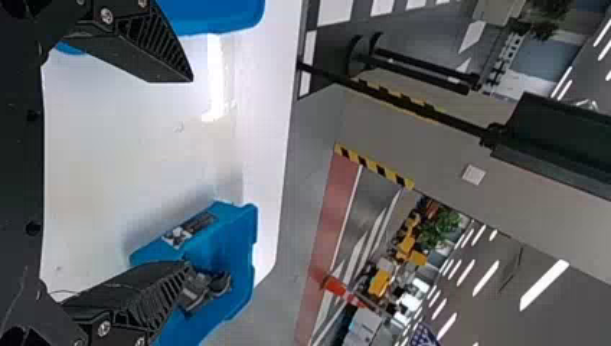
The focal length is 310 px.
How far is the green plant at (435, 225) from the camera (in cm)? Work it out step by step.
True span ≈ 84.4 cm
Edge pixels: (429, 219), (448, 237)
Span in the image = √((448 − 429)² + (237 − 219)²) = 26 px
Depth = focal length × true span ÷ span in the image = 310 × 84.4 ÷ 26 = 1006.3 cm
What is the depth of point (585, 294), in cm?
333.0
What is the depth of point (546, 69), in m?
10.252
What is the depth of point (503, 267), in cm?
580.8
